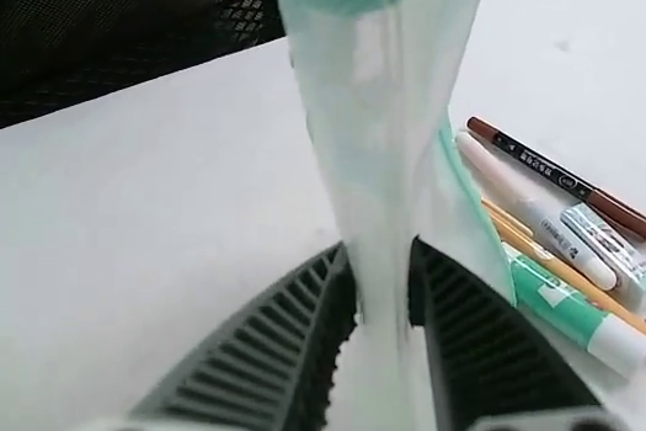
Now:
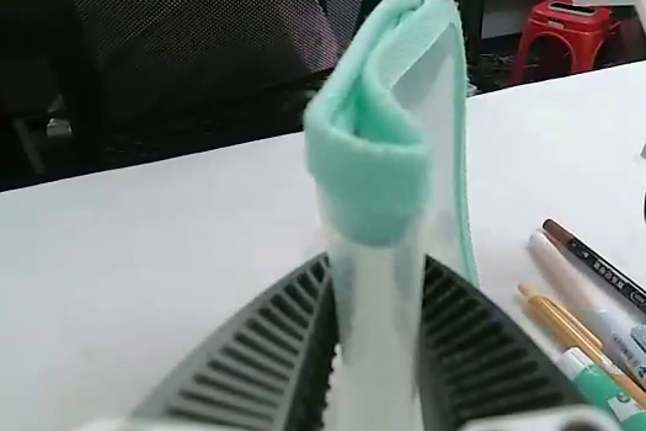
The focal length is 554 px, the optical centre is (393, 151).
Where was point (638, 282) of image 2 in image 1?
[564, 167]
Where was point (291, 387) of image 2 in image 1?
on the gripper
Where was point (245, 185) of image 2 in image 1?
[147, 129]
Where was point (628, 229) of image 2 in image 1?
[552, 116]
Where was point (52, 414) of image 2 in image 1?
out of view
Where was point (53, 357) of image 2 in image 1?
out of view
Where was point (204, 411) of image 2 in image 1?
on the gripper
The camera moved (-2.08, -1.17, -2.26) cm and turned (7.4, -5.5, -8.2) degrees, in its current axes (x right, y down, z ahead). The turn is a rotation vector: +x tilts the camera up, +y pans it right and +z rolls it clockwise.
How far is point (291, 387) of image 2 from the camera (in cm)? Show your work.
In image 1: it moves with the camera, so can't triangulate
Depth: about 8.6 cm
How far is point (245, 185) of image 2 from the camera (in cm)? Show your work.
In image 1: (147, 129)
Lens distortion: small
With the camera's turn undone = (147, 129) rotated by (-7.4, 5.5, 8.2) degrees = (209, 170)
Shift in x = 209 - 245 = -36 px
Pixels from centre = 209 - 393 = -184 px
Depth = (focal length * move right - pixels from centre * move ahead) / shift = (554 * (-2.08) - (-184) * (-2.26)) / (-36) = (-1152.32 - 415.84) / (-36) = -1568.16 / (-36) = 43.6 cm
